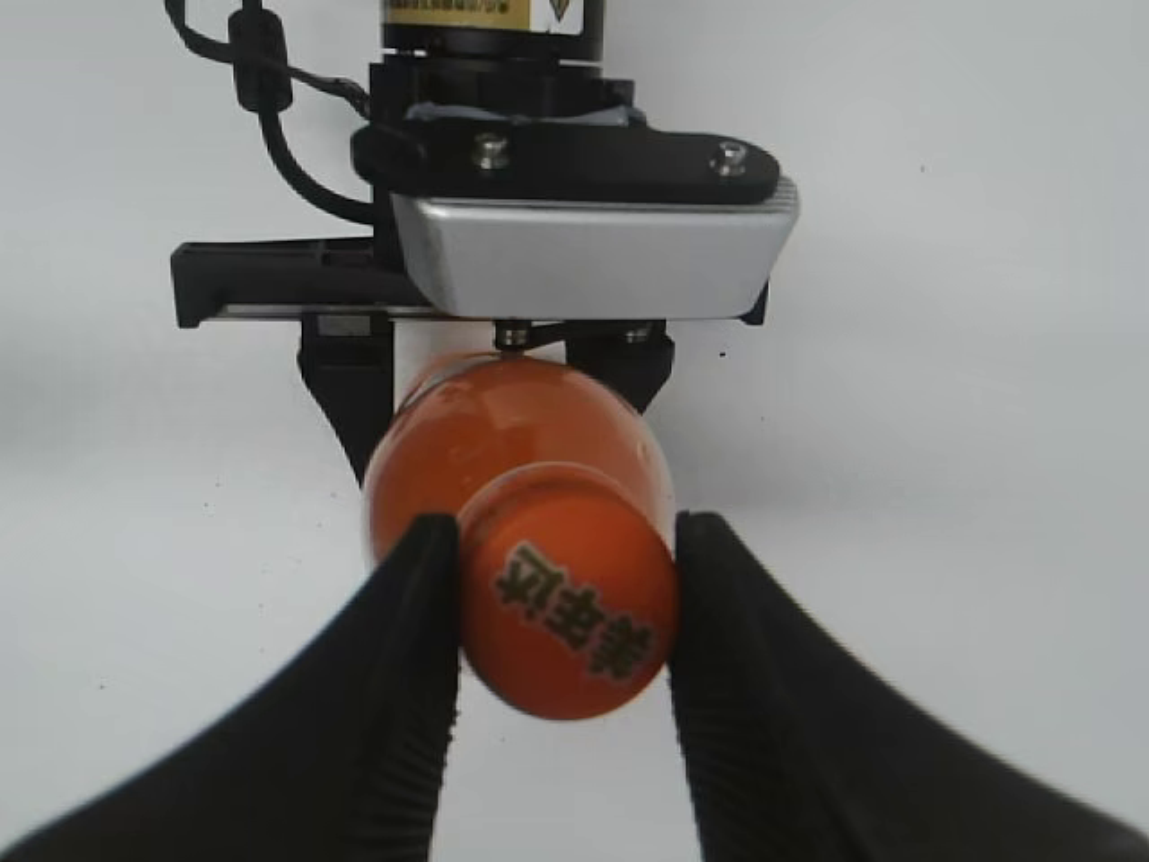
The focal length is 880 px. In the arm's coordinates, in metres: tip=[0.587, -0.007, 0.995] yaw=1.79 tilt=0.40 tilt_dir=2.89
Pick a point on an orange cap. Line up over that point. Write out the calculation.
Orange cap: at (566, 616)
Going straight down, the gripper lands at: (569, 584)
Error right in the image: about -0.003 m
Error up in the image: about 0.001 m
Image right, in the arm's axes = (cos(yaw), sin(yaw)) = (cos(1.79), sin(1.79)) = (-0.217, 0.976)
Image up, in the arm's axes = (-sin(yaw), cos(yaw)) = (-0.976, -0.217)
Move = error right * image right + error up * image up = -0.003 * (-0.217, 0.976) + 0.001 * (-0.976, -0.217) = (0.000, -0.003) m
Target = tip + move = (0.587, -0.007) + (0.000, -0.003) = (0.587, -0.010) m
Distance to move = sqrt(0.000^2 + (-0.003)^2) = 0.003 m
Lined up before moving (within 0.02 m)? 0.003 < 0.02, so yes
